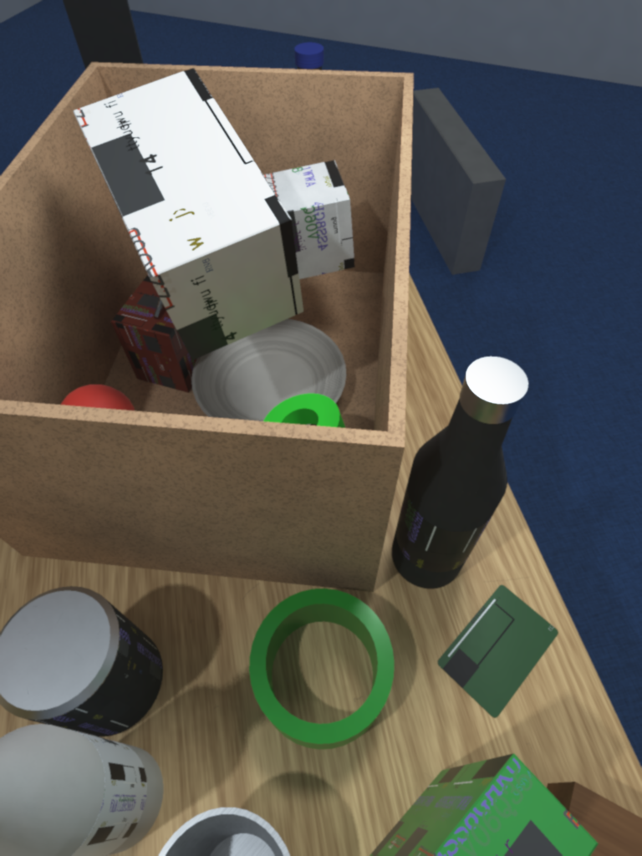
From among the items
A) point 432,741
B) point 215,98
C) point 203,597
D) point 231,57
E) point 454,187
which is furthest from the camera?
point 231,57

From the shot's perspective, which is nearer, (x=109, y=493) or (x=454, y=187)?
(x=109, y=493)

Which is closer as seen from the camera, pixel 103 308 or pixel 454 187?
pixel 103 308

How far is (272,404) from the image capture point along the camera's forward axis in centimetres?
53.9

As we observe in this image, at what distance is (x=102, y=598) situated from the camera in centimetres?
33.0

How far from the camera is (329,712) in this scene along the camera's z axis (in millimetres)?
388

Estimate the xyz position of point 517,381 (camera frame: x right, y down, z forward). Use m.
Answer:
(0.097, -0.023, 0.264)

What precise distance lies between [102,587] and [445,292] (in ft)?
5.463

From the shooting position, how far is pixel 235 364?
566 mm

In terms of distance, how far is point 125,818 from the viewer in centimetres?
29.8

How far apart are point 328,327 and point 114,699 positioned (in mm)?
416

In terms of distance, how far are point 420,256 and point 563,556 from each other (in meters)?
1.182

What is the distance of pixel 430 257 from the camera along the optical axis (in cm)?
197.9

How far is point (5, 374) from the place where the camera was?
40.5cm

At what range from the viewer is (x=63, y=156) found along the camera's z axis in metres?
0.457

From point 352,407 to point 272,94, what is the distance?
0.304 metres

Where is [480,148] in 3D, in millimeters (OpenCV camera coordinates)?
(517, -908, 1739)

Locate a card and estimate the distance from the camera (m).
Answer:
(497,649), 0.410 m
